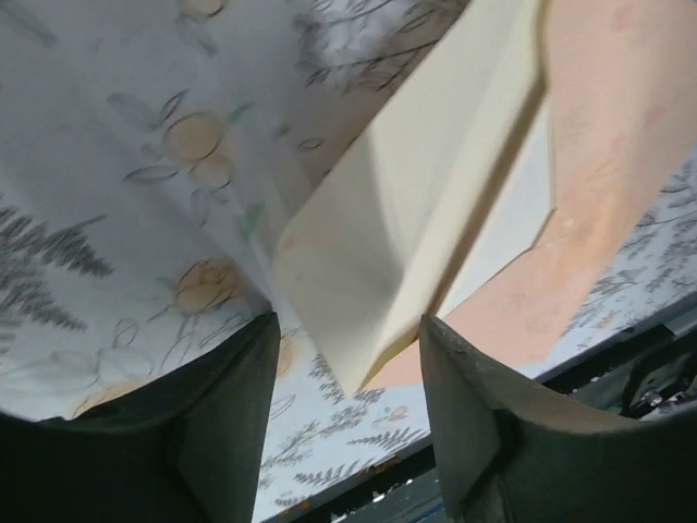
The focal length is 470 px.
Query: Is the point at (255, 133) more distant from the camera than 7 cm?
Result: yes
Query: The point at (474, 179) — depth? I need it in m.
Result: approximately 0.147 m
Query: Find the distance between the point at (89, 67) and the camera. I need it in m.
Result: approximately 0.091 m
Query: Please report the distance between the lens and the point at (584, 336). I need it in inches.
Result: approximately 10.0 in
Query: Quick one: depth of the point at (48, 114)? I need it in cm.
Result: approximately 9.3 cm
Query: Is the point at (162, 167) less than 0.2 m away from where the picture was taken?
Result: yes
